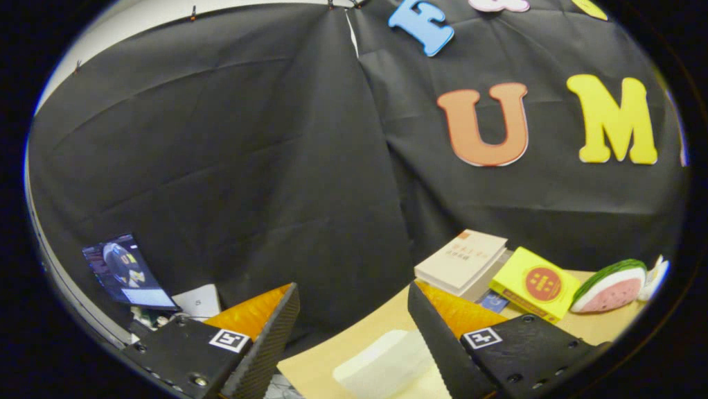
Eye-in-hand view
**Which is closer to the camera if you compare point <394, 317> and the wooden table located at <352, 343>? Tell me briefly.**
The wooden table located at <352, 343>, I think.

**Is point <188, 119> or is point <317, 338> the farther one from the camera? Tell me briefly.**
point <317, 338>

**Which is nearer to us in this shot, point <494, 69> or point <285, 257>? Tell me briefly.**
Point <494, 69> is closer.

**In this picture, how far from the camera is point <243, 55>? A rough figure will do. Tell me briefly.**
About 598 mm from the camera.

